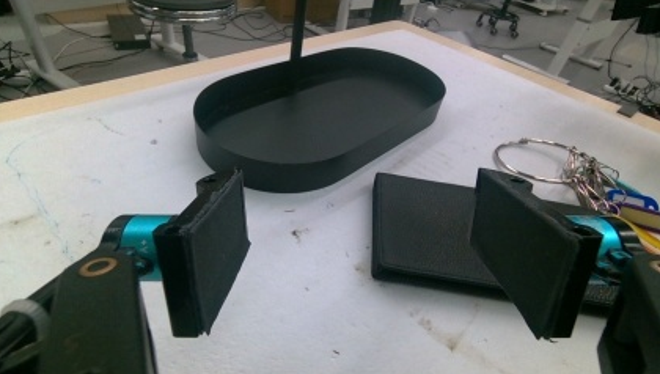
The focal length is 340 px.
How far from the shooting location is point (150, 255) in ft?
0.250

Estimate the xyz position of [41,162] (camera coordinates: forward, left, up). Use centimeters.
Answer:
(25.5, 21.9, 1.9)

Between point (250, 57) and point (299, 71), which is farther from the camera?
point (250, 57)

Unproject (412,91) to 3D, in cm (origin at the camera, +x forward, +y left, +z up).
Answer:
(42.6, -10.3, 11.9)

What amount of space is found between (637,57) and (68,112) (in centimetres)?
383.3

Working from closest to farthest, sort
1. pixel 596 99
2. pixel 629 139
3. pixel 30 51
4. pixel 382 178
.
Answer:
pixel 382 178 → pixel 629 139 → pixel 596 99 → pixel 30 51

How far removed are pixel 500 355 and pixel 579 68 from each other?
10.370 ft

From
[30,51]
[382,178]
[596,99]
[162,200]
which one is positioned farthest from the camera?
[30,51]

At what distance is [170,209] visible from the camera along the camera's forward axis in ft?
0.782

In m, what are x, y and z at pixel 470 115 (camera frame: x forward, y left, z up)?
(0.412, -0.170, 0.087)

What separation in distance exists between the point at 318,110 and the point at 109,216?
0.721 ft

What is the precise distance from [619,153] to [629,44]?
11.433 feet

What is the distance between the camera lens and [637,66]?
2673mm

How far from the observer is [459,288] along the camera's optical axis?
0.223 metres

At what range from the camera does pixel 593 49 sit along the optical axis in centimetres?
267.7

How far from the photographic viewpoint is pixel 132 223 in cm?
8.0

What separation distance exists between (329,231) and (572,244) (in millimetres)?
184

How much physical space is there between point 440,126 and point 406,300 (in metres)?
0.231

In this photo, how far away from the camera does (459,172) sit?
0.321 meters

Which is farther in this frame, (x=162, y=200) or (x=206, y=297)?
(x=162, y=200)

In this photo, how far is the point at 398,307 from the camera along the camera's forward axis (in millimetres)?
208

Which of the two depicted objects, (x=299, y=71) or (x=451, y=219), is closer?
(x=451, y=219)

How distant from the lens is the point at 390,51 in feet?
1.780
